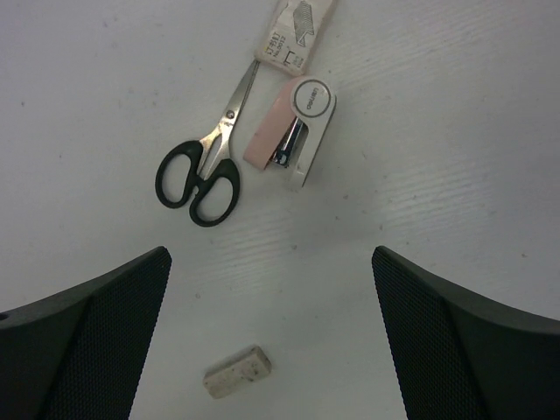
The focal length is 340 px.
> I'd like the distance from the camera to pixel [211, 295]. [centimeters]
26.0
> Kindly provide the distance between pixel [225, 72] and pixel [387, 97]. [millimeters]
105
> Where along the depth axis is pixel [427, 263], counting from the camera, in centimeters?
23.2
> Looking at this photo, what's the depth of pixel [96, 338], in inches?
3.6
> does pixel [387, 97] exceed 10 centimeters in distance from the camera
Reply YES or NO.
YES
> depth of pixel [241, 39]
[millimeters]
215
